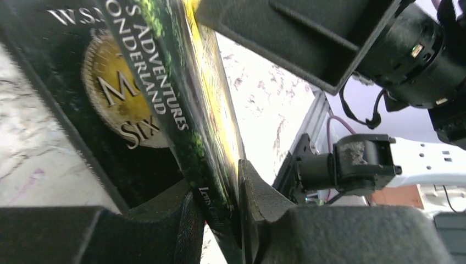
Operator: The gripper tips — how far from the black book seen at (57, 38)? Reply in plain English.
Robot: Looks like 141 millimeters.
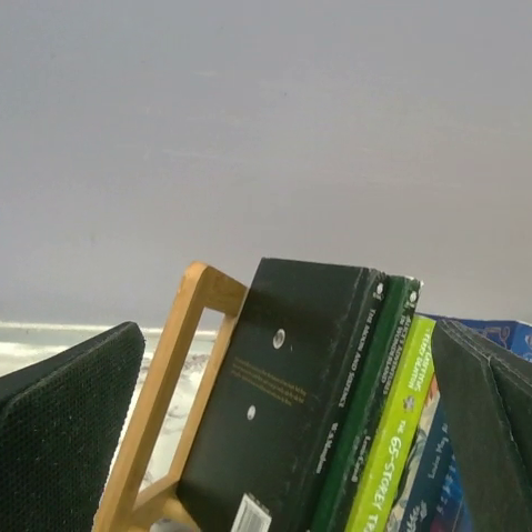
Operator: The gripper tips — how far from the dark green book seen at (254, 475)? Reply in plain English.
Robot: Looks like 216 millimeters.
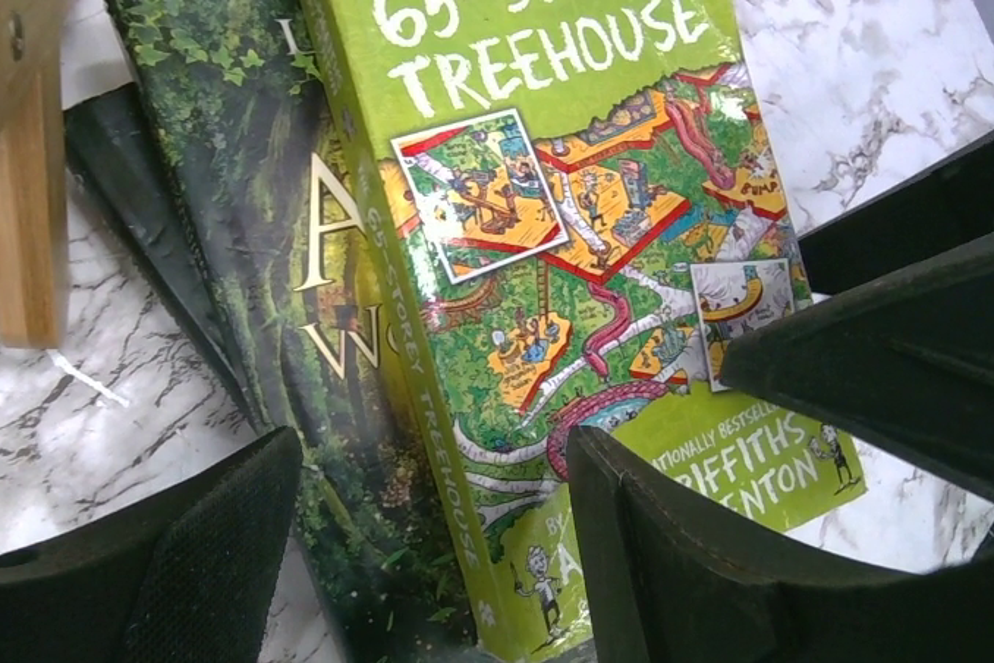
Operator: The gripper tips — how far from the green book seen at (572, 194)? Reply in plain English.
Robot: Looks like 78 millimeters.
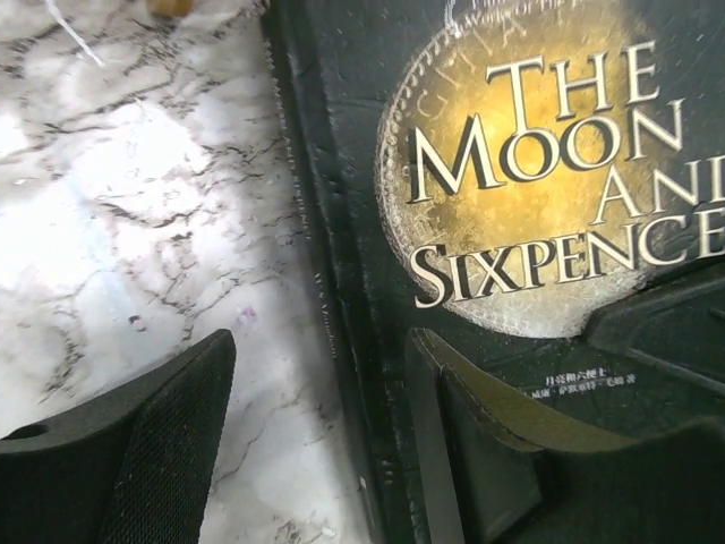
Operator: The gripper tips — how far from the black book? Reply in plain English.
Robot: Looks like 88 millimeters.
